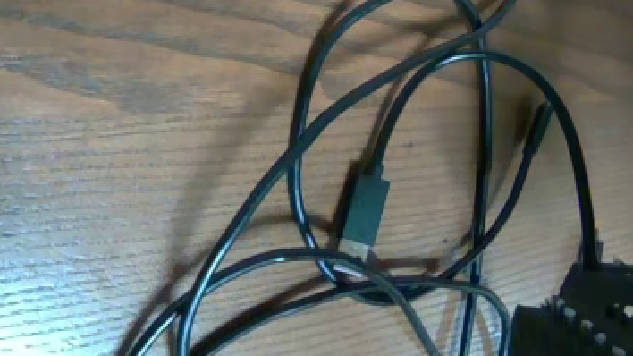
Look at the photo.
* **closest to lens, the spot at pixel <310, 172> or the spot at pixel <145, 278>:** the spot at pixel <145, 278>
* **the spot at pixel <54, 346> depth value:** 0.181 metres
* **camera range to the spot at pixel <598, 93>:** 0.339 metres
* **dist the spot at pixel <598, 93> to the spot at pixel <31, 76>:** 0.299 metres
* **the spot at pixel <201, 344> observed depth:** 0.213 metres
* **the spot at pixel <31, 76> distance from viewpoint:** 0.161 metres
